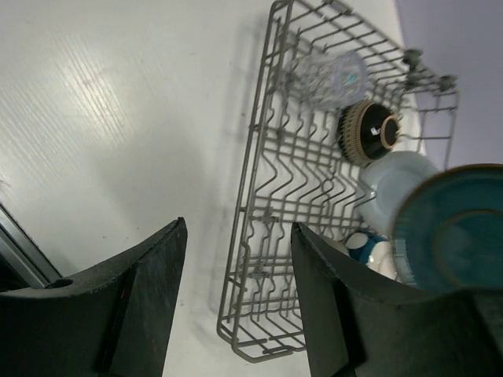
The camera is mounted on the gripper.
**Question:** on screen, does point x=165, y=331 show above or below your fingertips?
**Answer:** Below.

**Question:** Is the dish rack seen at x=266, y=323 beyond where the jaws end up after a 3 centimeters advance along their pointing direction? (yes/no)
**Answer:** Yes.

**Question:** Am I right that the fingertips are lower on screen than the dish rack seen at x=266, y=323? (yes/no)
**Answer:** No.

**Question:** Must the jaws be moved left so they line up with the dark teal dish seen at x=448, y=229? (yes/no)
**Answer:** No.

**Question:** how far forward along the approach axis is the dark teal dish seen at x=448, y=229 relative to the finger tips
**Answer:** Around 1.9 inches.

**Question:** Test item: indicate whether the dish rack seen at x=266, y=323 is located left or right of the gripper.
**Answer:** Right.

